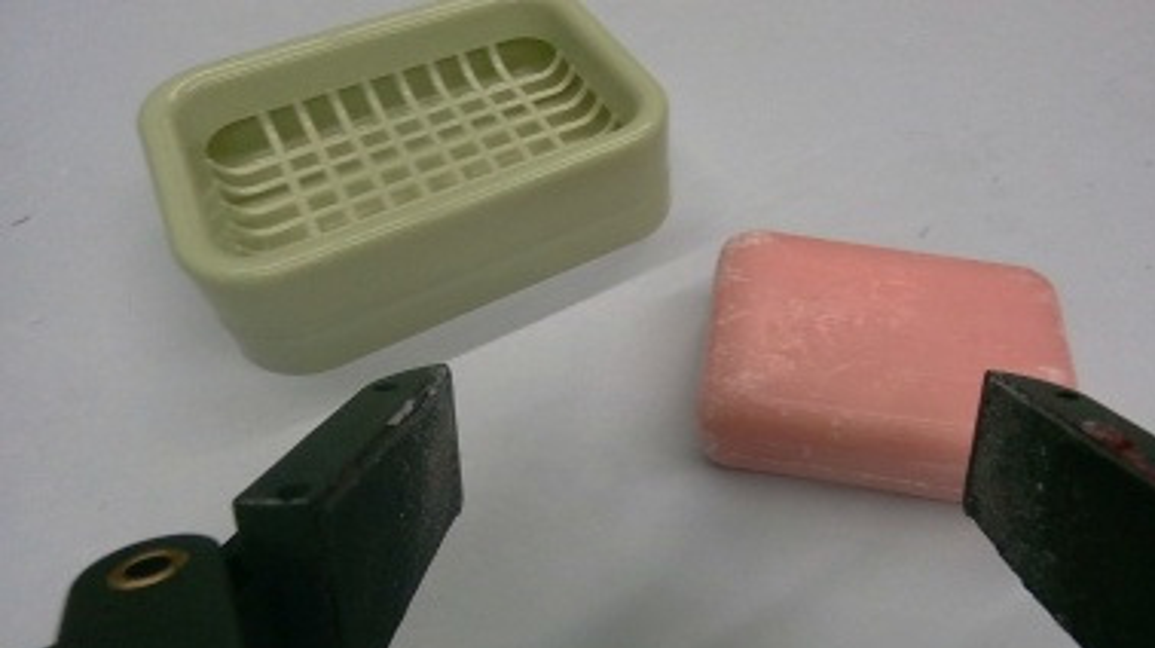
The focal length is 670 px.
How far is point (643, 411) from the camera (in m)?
0.160
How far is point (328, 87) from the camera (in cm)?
18.6
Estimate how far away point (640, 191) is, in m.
0.174
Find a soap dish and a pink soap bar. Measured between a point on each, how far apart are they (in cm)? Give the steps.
Soap dish: at (410, 160), depth ≈ 17.8 cm
Pink soap bar: at (860, 331), depth ≈ 13.6 cm
Difference across the image ≈ 11.8 cm
Depth difference = 17.8 − 13.6 = 4.2 cm
Distance = √(difference across the image² + depth difference²) = √(11.8² + 4.2²) = 12.5 cm
